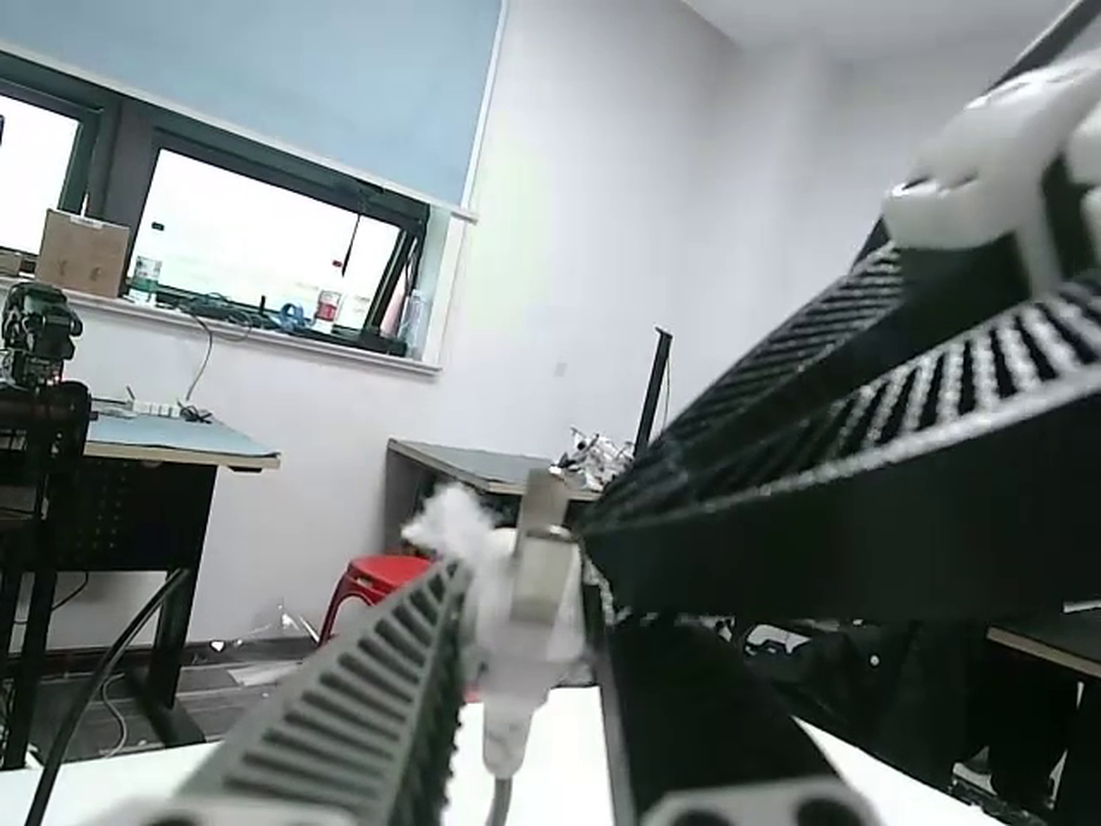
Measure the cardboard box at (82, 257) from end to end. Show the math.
Real size: about 16.3 cm
Endpoints: (76, 289), (90, 218)
Apparent size = sqrt((90 - 76)^2 + (289 - 218)^2) = 72 px
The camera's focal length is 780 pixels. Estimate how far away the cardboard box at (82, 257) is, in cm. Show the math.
Depth = focal length * real size / apparent size = 780 * 16.3 / 72 = 176.6 cm
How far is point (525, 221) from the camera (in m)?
2.483
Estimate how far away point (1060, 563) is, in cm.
6.2
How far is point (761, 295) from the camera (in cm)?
281.0
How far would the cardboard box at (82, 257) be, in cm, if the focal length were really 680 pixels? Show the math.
Depth = focal length * real size / apparent size = 680 * 16.3 / 72 = 153.9 cm
